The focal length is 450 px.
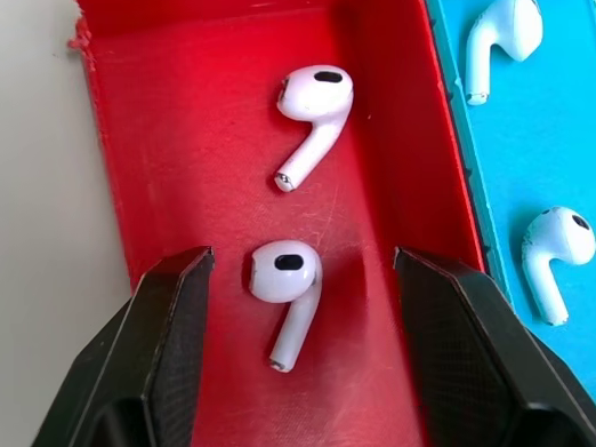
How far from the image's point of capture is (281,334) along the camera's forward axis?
0.375ft

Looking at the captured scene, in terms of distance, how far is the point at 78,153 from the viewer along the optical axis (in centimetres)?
11.6

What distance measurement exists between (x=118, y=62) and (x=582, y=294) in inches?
5.87

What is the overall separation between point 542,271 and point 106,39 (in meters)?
0.135

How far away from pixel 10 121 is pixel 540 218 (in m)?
0.147

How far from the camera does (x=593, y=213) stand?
0.143 m

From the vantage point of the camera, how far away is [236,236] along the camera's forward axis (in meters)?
0.119

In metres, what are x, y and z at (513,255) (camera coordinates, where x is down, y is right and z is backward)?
(0.010, 0.063, -0.136)

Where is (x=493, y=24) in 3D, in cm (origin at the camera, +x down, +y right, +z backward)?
(-5.9, 5.8, -13.8)

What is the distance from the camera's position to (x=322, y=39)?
0.437 ft

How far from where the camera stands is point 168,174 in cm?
11.8

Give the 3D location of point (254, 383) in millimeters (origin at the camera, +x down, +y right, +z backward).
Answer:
(41, -11, -115)

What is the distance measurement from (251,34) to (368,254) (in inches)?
2.76

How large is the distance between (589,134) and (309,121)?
91mm

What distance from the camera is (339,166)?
5.06 inches

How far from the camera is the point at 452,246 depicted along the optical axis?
4.31 inches

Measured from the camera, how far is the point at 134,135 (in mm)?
117

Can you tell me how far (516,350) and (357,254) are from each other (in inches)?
2.56

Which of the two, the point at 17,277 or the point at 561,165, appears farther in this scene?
the point at 561,165
